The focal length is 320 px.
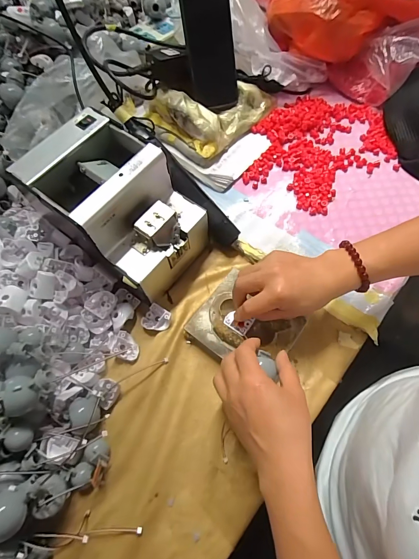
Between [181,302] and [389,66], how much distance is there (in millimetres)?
513

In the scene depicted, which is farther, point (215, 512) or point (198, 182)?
point (198, 182)

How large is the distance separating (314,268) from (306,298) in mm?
33

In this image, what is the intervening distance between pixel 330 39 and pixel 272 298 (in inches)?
18.78

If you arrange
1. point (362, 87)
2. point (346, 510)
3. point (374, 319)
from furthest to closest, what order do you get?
point (362, 87) → point (374, 319) → point (346, 510)

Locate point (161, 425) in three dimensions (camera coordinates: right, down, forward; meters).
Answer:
(-0.055, 0.168, 0.375)

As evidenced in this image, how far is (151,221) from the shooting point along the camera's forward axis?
1.222ft

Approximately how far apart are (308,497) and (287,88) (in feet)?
2.04

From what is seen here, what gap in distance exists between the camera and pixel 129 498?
1.145 feet

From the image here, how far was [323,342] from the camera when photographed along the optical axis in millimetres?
402

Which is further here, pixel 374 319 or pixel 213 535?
pixel 374 319

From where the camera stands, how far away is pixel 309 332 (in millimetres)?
408

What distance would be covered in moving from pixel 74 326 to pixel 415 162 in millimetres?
552

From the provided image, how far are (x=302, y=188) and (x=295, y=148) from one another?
0.09 meters

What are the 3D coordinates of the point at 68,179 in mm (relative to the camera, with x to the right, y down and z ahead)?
(-171, -122, 396)

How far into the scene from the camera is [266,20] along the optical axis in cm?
55.7

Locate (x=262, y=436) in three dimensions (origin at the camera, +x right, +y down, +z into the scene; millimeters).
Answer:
(45, 131, 272)

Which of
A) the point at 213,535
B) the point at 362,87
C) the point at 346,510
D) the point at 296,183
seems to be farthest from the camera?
the point at 362,87

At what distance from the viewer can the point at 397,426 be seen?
251 mm

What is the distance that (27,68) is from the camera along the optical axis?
0.59 m

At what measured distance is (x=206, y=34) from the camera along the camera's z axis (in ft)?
1.70

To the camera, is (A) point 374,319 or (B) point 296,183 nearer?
(A) point 374,319

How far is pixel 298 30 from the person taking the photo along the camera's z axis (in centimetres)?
54.9
